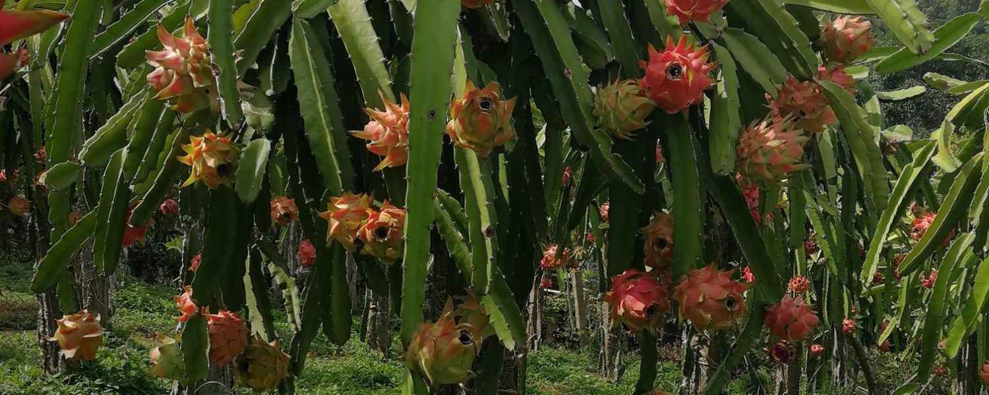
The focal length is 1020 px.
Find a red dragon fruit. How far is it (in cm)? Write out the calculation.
Position in the image: (676, 75)
Endpoints: (659, 106), (692, 45)
Size in pixels = sqrt((692 - 659)^2 + (106 - 45)^2) = 69 px
Actual size: about 9.5 cm
Distance = focal length * actual size / size in pixels = 1020 * 9.5 / 69 = 140.4 cm
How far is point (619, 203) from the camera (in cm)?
149.5
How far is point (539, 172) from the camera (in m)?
1.59
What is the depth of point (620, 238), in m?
1.49
